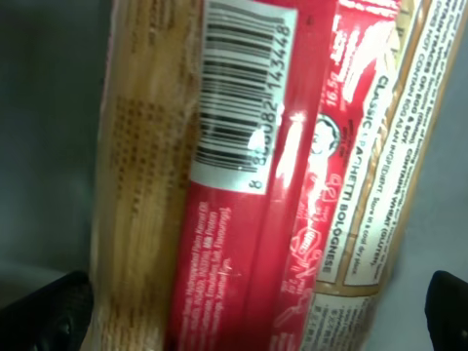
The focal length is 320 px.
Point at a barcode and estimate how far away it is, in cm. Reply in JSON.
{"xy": [248, 25], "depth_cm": 5.4}
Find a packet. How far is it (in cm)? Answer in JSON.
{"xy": [228, 214], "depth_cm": 6.2}
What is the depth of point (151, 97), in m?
0.062
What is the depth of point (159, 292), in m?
0.070
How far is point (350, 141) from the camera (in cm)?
6.3
